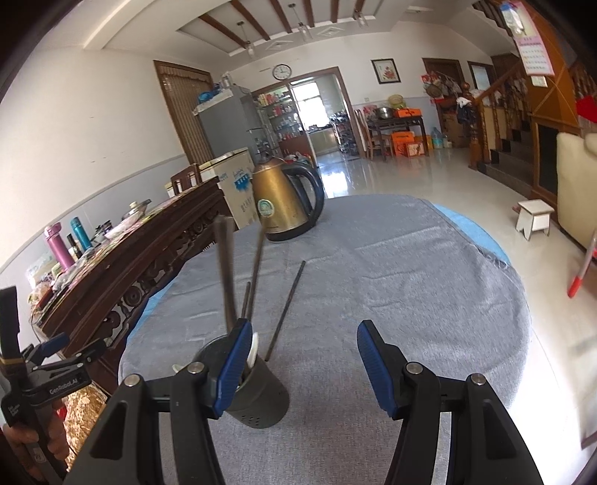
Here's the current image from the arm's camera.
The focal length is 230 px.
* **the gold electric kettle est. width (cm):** 18
